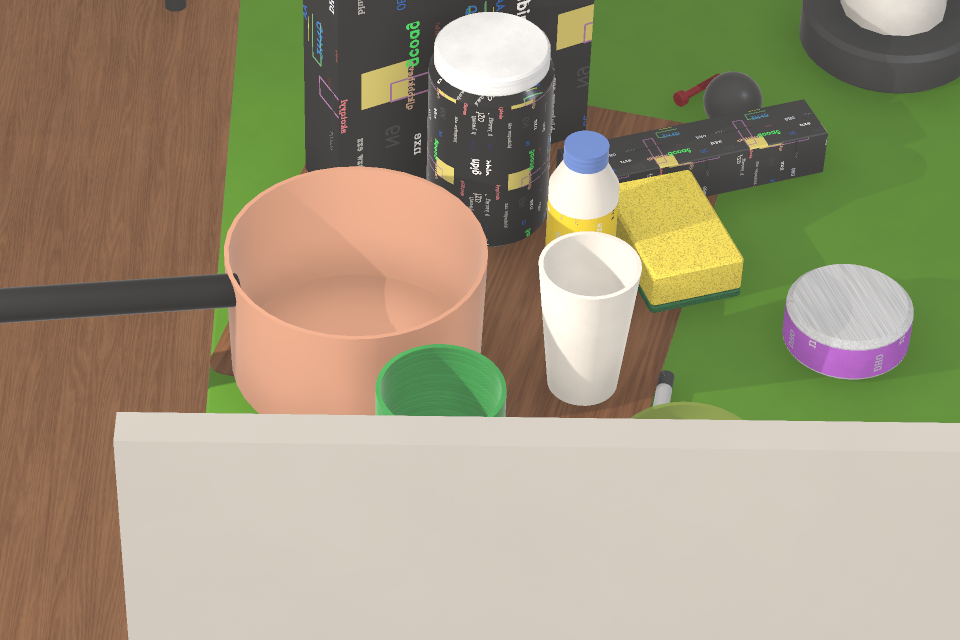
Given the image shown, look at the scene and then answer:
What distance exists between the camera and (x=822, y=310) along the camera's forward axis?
78.30 inches

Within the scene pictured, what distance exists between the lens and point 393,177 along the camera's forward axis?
198.9 centimetres

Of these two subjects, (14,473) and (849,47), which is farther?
(14,473)

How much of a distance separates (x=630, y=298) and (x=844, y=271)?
18.8 cm

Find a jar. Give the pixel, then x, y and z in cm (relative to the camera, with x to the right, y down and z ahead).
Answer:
(492, 121), at (0.8, -13.2, 199.7)

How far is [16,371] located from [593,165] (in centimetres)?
140.7

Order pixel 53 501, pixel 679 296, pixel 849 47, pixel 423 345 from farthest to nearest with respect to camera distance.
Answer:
pixel 53 501, pixel 849 47, pixel 679 296, pixel 423 345

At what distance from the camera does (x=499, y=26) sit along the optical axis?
2.02 meters

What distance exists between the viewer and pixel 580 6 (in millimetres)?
2092

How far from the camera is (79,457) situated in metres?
3.16

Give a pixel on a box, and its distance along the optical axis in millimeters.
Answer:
[726,149], 2108 millimeters

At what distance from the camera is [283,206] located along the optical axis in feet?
6.52

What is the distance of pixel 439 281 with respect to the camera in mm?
2024

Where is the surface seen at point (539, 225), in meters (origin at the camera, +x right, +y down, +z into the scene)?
(0.041, -0.066, 2.086)

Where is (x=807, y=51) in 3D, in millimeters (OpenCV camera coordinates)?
(246, -201, 2247)

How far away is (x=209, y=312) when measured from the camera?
131.30 inches

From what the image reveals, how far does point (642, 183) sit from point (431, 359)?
288 mm

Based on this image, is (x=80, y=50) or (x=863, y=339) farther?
(x=80, y=50)

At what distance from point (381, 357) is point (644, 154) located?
316 mm
